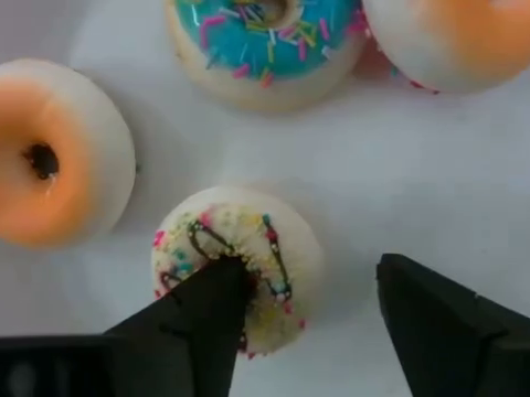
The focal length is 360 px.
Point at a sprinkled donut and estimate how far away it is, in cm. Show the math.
Position in the image: (269, 51)
Edges: (178, 55), (358, 55)
Size in pixels = 358 - 178 = 180 px
Actual size: about 4.5 cm
Depth = focal length * actual size / size in pixels = 360 * 4.5 / 180 = 9.0 cm
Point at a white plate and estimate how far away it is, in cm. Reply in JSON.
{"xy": [475, 182], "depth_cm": 10.2}
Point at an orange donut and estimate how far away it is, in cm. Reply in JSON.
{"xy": [460, 44], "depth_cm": 7.0}
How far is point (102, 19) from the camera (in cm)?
9.3
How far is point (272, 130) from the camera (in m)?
0.100
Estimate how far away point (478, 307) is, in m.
0.069
